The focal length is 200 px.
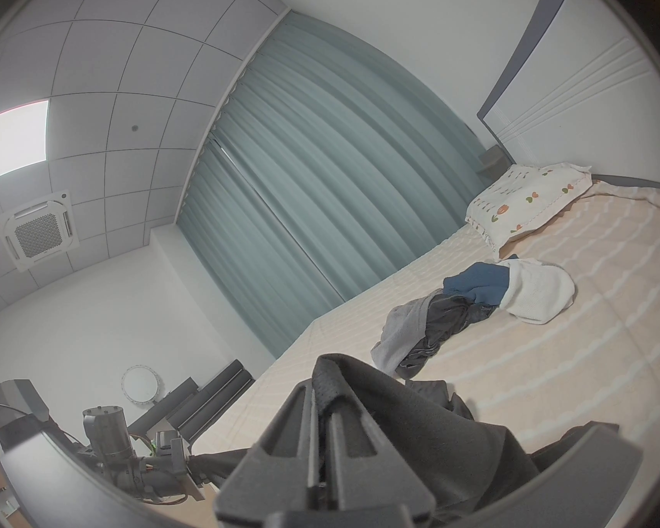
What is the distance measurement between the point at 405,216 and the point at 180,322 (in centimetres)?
314.6

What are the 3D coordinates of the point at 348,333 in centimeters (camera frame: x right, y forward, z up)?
(9.2, 95.2, -33.9)

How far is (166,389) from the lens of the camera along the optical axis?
1.76 metres

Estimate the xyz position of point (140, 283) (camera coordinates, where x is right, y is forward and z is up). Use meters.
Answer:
(-2.836, 2.228, -0.244)

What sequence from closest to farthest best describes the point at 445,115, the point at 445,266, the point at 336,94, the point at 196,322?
the point at 445,266 → the point at 445,115 → the point at 336,94 → the point at 196,322

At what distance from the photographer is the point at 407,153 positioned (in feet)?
4.39

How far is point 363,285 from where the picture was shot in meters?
1.80

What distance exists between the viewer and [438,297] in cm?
45.3

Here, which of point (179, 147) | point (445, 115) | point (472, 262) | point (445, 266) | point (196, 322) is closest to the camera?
point (472, 262)

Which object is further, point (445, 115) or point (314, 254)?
point (314, 254)

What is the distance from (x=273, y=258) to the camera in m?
2.13

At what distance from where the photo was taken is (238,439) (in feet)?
1.91

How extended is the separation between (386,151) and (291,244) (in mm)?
1198

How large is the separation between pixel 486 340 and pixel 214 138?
2865mm

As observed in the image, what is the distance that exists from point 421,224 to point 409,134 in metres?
0.68

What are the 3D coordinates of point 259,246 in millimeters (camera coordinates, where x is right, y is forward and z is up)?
(-794, 2160, 200)

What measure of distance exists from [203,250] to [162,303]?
1.02 metres

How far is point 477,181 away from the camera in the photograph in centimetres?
120.6

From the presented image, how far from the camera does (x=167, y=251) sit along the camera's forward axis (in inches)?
95.76

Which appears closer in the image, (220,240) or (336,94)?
(336,94)

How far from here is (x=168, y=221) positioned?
2.62 m

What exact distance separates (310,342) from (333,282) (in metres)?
0.77
